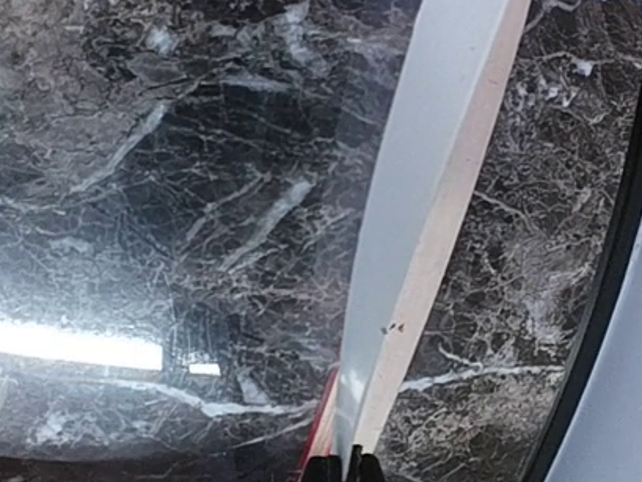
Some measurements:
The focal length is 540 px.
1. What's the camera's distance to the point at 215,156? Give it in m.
0.168 meters
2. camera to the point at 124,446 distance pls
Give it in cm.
19.4 centimeters
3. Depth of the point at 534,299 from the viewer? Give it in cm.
21.8 centimeters
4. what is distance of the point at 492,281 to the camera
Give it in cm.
20.9 centimeters
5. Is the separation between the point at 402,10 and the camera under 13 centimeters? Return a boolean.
False
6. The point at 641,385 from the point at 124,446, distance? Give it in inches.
10.9 inches
